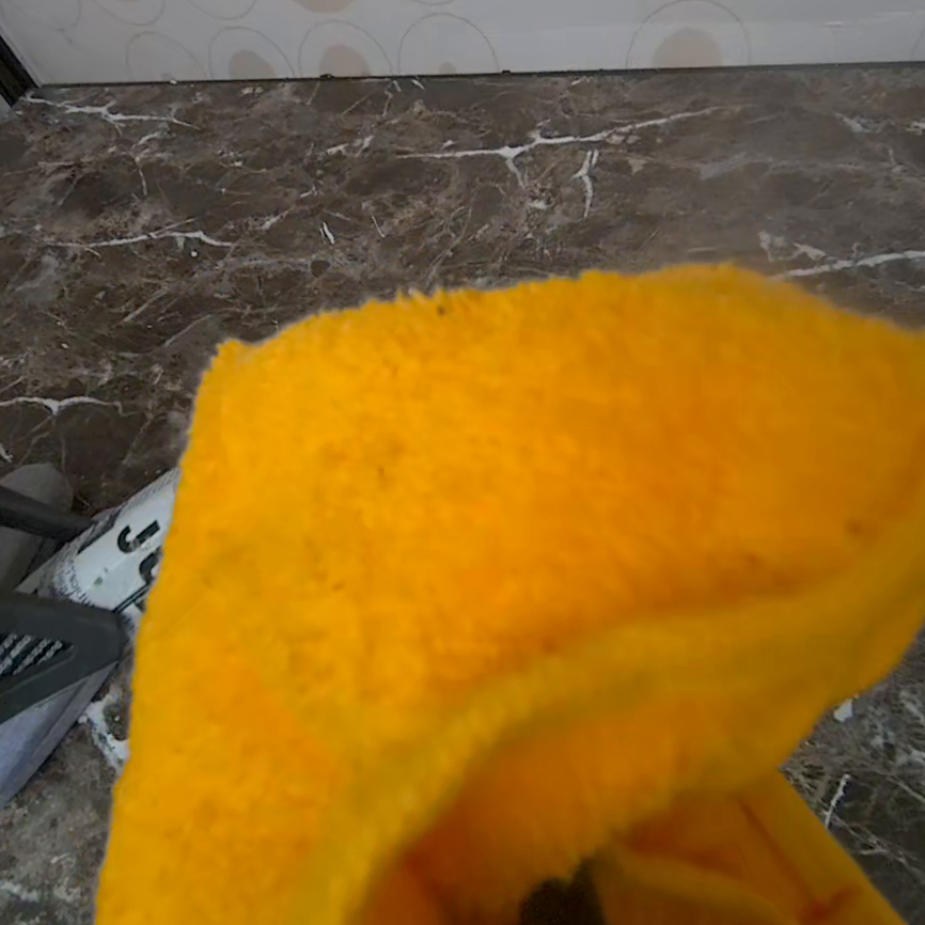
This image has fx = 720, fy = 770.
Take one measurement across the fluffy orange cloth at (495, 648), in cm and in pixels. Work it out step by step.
Real size ~ 9.3 cm
Edges: (140, 648), (905, 648)
Size in the image = 905 - 140 = 765 px
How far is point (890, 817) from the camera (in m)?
0.302
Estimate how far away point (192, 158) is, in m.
0.680
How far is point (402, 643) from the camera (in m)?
0.073
